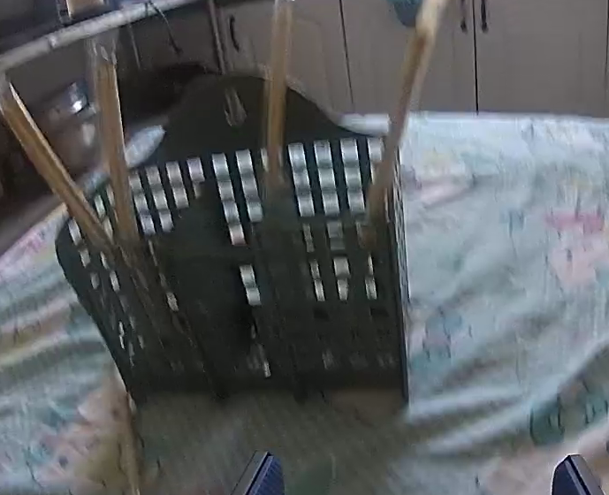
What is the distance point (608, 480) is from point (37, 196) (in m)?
1.29

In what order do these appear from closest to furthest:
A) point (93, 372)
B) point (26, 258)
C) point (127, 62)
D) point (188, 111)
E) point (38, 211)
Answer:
1. point (188, 111)
2. point (93, 372)
3. point (26, 258)
4. point (38, 211)
5. point (127, 62)

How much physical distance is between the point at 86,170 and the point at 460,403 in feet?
4.01

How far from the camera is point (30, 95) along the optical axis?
147.1cm

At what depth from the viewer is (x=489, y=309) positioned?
1.059 ft

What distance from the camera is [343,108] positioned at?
71.41 inches

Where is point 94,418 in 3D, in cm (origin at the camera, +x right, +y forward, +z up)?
(-13.6, 31.2, -10.0)

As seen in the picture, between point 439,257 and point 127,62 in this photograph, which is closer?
point 439,257

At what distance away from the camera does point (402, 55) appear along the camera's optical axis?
5.395 feet

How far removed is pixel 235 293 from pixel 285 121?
0.306 ft

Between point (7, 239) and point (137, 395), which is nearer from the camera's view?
point (137, 395)

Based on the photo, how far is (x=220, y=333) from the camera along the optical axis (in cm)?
28.4

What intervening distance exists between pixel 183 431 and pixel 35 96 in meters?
1.55

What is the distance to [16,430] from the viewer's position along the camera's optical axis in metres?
0.32

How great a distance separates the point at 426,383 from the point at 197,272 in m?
0.13

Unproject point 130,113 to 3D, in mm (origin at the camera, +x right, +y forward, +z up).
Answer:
(-569, 1656, 437)

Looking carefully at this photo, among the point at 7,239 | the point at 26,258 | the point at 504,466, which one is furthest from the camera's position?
the point at 7,239

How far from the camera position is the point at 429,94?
5.549ft

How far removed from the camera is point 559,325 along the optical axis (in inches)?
11.64

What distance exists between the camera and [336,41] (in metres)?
1.69

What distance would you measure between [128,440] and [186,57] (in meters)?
1.77

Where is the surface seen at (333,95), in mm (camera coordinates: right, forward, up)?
(83, 1799, 515)

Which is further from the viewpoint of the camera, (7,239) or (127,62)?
(127,62)
